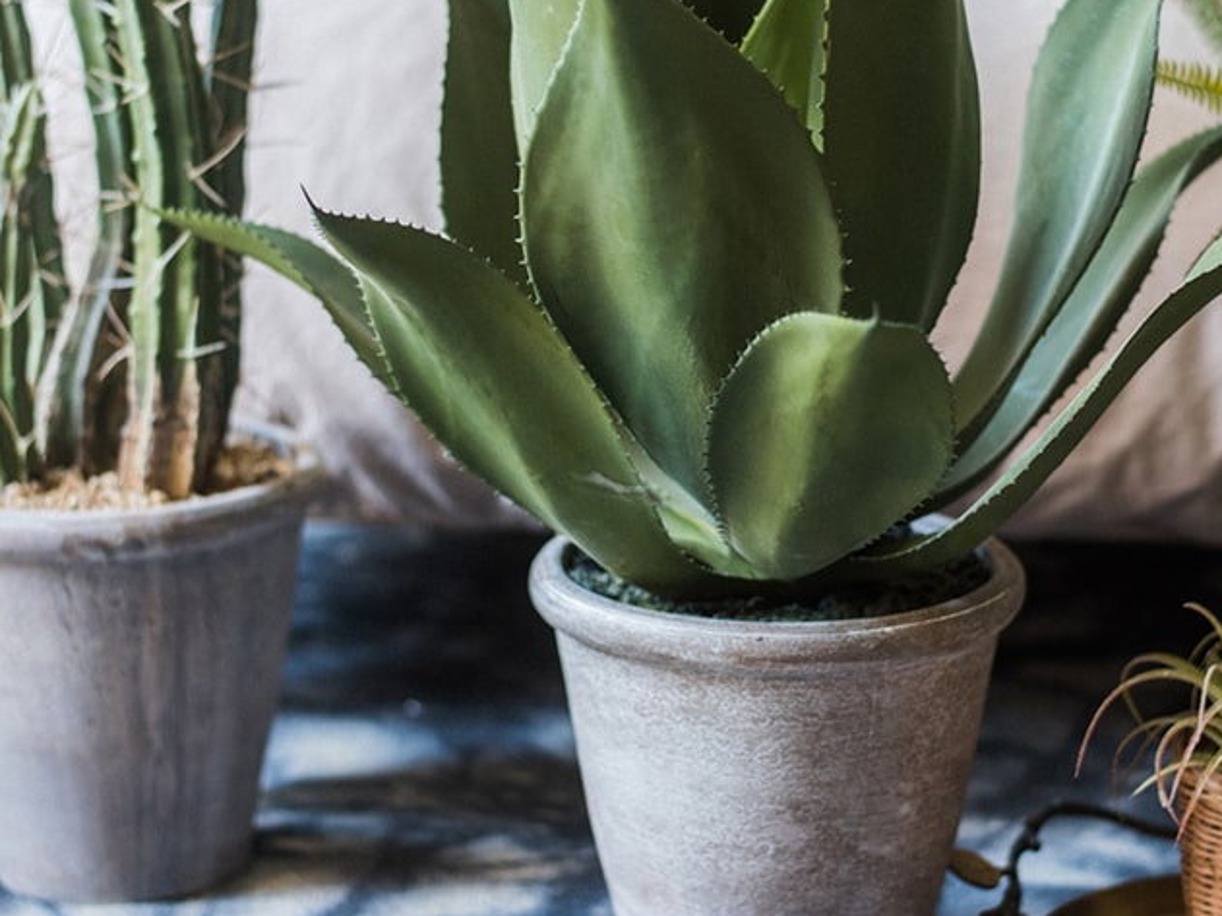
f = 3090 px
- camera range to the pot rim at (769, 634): 110.1cm
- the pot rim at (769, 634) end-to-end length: 17.1cm
